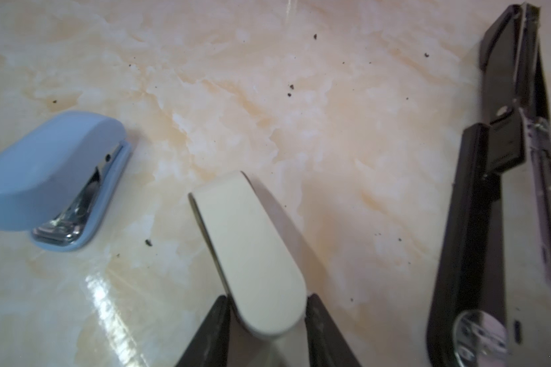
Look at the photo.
How far in front of the end effector tip, along its axis, is the small light blue stapler?

It's 0.010 meters.

How far do I need to slide sideways to line up with the small light blue stapler?

0.081 meters to the left to line up with the small light blue stapler.

